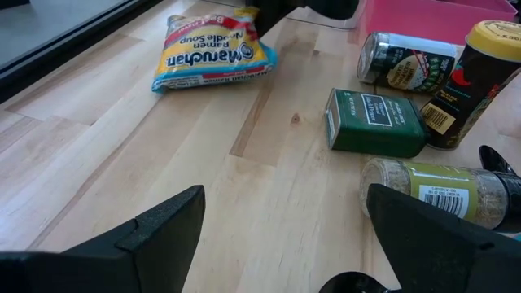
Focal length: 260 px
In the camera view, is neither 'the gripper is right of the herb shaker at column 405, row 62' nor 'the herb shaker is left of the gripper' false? no
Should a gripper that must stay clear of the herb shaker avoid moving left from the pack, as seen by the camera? no
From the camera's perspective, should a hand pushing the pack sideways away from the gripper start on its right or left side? right
